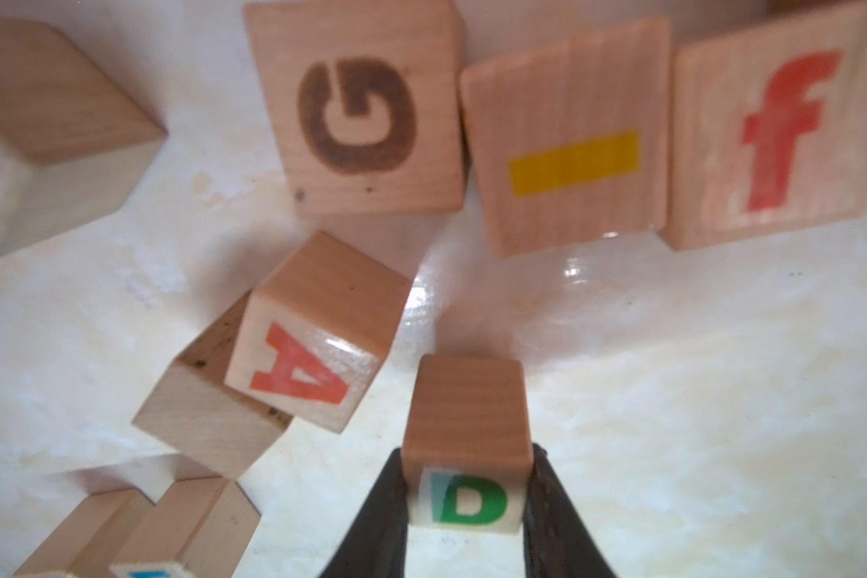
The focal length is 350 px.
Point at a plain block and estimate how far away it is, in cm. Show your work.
Pixel: (467, 439)
Endpoints: (404, 438), (532, 448)
Size in the image = √((532 - 404)² + (448 - 438)²) = 128 px
Actual size ≈ 2.9 cm
Distance from the camera = focal length · actual size / size in the image = 350 · 2.9 / 128 = 7.9 cm
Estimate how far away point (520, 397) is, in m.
0.09
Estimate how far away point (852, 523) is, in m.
0.13
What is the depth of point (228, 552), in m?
0.14
